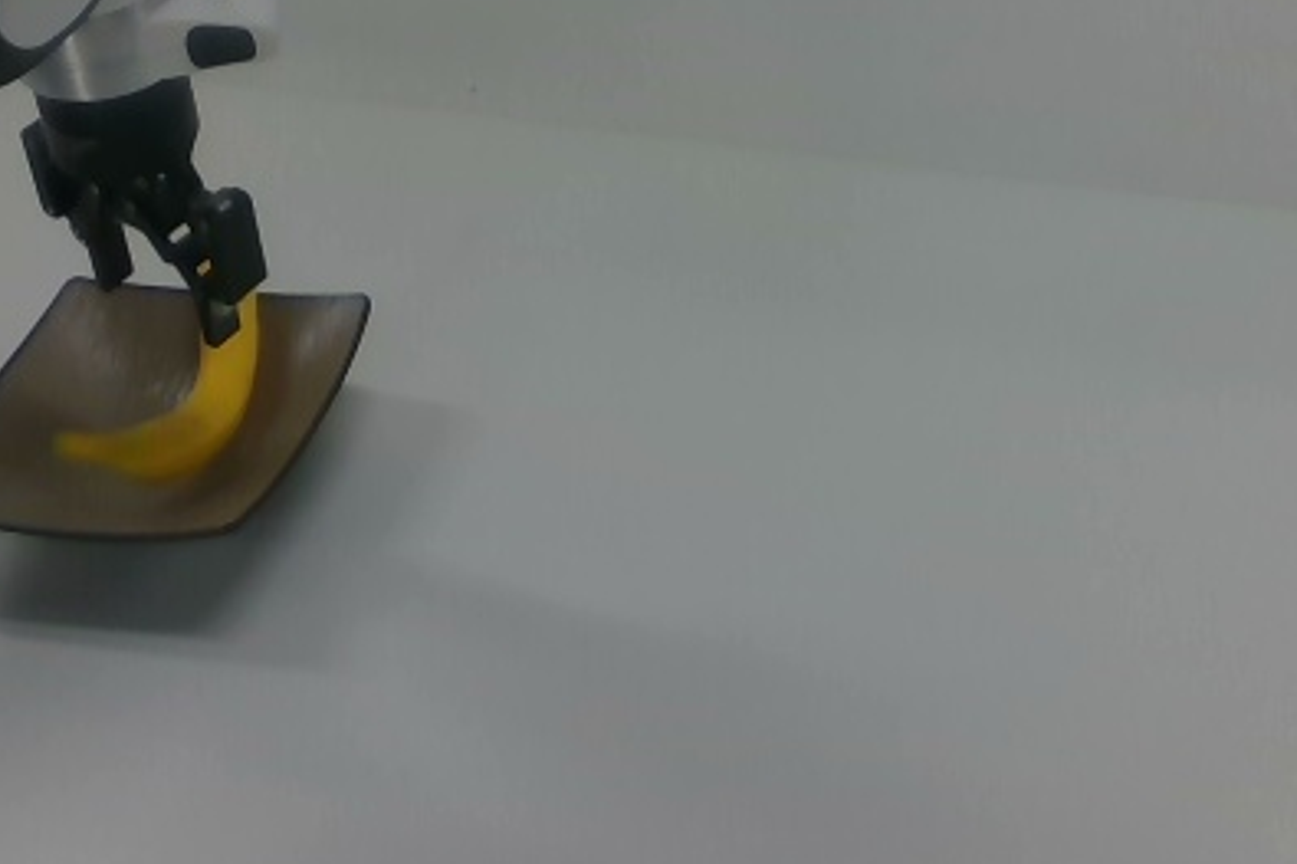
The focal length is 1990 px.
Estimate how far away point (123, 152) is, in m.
0.971
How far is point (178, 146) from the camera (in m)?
0.990
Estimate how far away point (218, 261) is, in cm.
100.0
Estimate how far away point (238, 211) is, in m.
0.996
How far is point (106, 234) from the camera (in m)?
1.083
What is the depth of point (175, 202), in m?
0.998
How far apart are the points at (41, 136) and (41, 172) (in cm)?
2.5
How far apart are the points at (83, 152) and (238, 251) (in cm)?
9.2
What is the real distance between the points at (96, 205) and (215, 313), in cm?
8.3
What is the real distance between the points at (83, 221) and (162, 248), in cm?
6.3
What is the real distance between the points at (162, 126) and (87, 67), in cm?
5.9
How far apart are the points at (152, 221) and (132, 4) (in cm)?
13.7
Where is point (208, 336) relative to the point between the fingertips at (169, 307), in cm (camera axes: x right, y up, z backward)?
2.7, -1.4, 3.2
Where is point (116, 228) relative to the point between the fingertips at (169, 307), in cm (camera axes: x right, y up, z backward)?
-2.9, 4.3, 0.0
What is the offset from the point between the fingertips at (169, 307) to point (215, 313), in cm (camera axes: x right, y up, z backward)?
3.2, -0.2, 4.2
